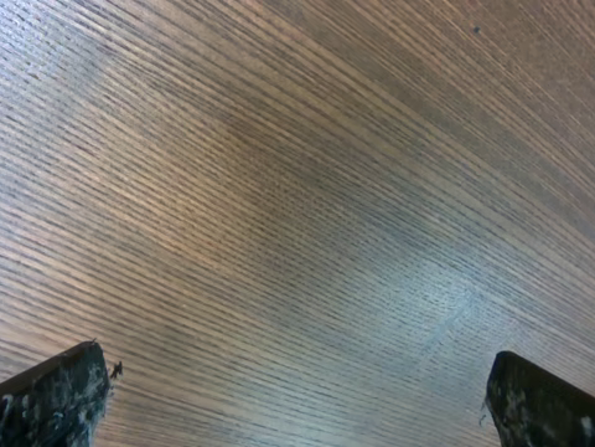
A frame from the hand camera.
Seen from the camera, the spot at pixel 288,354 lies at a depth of 16.1 cm.
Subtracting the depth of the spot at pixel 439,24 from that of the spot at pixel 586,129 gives 3.1 cm.
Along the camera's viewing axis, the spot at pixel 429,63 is 13.6 cm out.
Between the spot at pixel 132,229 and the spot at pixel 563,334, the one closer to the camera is the spot at pixel 132,229.
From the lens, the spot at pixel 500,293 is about 18.0 cm away.
